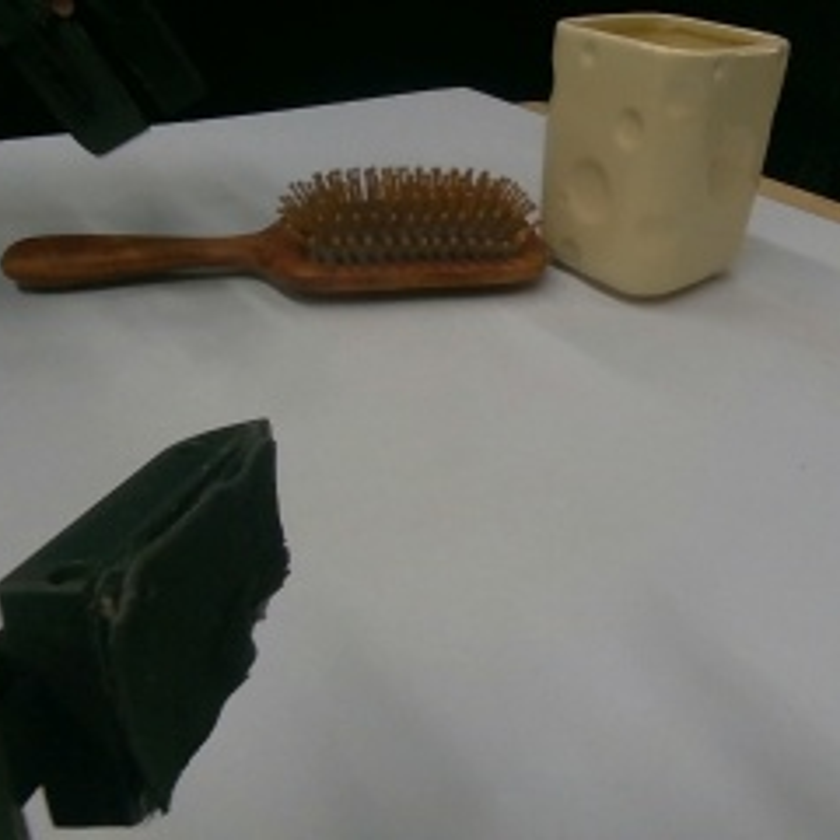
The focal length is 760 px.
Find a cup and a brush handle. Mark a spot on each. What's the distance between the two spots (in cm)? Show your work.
Cup: pixel (666, 78), depth ~ 29.6 cm
Brush handle: pixel (75, 260), depth ~ 32.8 cm
Offset across the image ~ 25.8 cm
Depth offset = 32.8 - 29.6 = 3.2 cm
Distance = sqrt(offset across the image**2 + depth offset**2) = sqrt(25.8**2 + 3.2**2) = 26.0 cm
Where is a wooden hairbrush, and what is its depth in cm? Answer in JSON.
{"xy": [393, 229], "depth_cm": 33.6}
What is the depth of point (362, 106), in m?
0.61
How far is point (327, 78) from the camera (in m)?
1.16
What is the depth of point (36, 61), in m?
0.25
